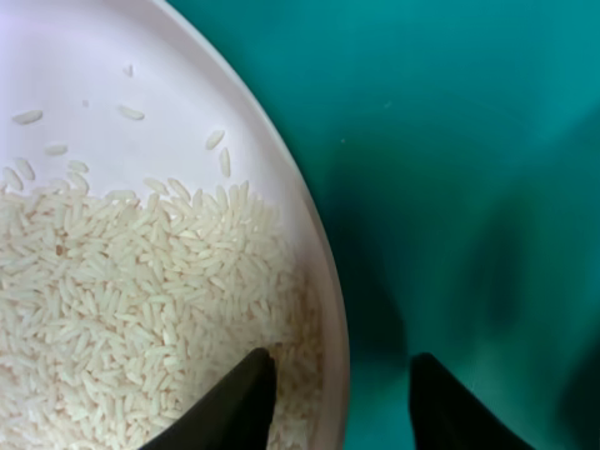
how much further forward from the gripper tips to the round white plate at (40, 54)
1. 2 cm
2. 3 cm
2. 3 cm
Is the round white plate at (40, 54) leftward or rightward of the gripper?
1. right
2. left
2. left
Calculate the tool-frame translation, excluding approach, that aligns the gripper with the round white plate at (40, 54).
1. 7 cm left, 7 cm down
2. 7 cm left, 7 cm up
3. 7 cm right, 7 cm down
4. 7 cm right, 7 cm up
2. 7 cm left, 7 cm up
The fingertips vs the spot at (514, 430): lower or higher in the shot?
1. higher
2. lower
1. higher
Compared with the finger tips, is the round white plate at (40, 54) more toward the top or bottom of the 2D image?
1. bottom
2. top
2. top
